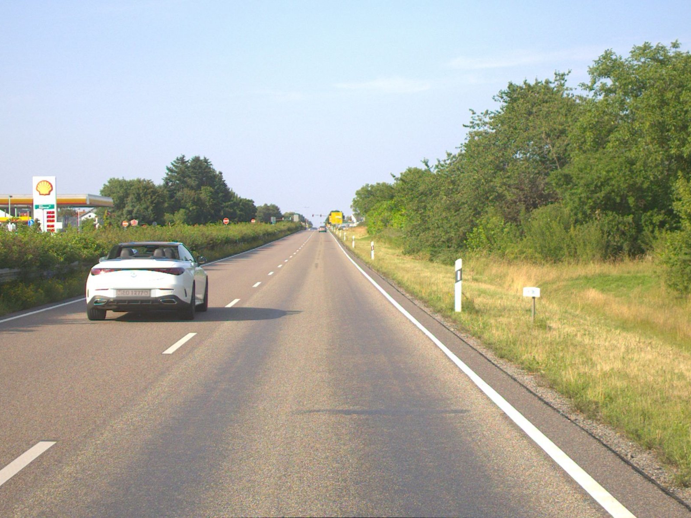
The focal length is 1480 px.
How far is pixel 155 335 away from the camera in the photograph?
21903 mm

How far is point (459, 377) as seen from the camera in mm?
15794

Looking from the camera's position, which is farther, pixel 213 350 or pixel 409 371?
pixel 213 350

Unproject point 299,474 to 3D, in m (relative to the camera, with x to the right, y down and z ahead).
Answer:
(-0.29, 1.37, 9.50)

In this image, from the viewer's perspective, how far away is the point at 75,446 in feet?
34.5

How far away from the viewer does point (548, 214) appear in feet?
239

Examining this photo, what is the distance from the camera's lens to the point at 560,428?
1174 centimetres

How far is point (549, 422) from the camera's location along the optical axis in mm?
12063

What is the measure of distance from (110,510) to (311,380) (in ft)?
24.2

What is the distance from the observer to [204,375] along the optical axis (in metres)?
16.0

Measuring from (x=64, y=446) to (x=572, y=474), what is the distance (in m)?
3.59

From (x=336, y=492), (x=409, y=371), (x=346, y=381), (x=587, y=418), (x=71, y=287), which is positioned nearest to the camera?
(x=336, y=492)

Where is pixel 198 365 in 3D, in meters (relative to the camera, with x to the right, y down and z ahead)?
(-1.68, 1.21, 16.98)

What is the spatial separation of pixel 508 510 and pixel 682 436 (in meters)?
3.51

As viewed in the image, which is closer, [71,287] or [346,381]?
[346,381]

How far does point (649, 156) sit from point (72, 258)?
3920cm

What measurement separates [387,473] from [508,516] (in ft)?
5.32

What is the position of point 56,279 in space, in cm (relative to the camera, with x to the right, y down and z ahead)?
(-672, 47, 3439)

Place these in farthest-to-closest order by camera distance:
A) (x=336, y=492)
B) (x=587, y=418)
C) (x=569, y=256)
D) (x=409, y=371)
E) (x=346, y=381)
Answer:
1. (x=569, y=256)
2. (x=409, y=371)
3. (x=346, y=381)
4. (x=587, y=418)
5. (x=336, y=492)

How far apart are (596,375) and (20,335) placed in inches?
372

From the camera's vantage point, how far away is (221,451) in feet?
34.6

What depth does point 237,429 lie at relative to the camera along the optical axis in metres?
11.7

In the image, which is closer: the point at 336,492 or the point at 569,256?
the point at 336,492
